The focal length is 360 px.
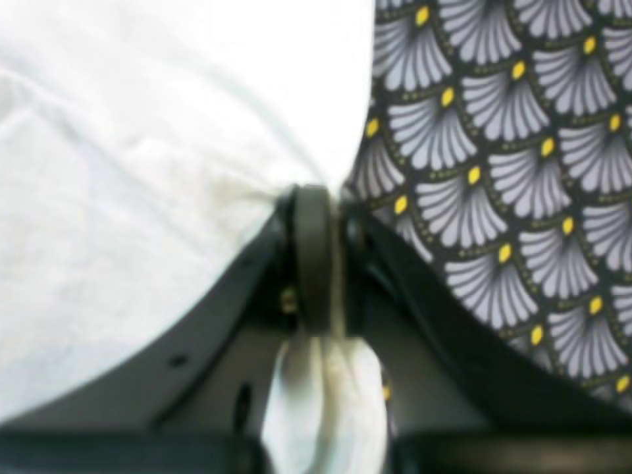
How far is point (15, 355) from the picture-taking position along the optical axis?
0.12 m

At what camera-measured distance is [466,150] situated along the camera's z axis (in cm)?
12.4

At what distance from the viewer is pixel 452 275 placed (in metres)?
0.12

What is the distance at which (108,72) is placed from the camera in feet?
0.37

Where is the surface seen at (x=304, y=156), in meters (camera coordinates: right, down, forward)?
(-0.003, -0.025, 0.112)

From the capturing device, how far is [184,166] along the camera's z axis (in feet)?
0.36

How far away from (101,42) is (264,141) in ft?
0.19

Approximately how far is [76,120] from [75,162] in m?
0.01

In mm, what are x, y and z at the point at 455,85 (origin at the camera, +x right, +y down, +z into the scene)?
(49, -53, 123)

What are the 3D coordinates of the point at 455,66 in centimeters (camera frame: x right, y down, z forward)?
(4.9, -5.9, 12.3)

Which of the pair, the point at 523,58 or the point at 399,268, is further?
the point at 523,58

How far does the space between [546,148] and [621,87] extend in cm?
3.5

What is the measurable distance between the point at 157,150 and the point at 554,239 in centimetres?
13.5

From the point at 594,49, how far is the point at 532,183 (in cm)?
5.2

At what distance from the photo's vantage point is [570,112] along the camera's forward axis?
0.12m

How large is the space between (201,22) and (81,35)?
3.6 centimetres

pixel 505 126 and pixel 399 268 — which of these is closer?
pixel 399 268

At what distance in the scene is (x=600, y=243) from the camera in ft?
0.41

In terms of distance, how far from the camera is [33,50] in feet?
0.36

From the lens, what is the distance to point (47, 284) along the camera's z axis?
114mm
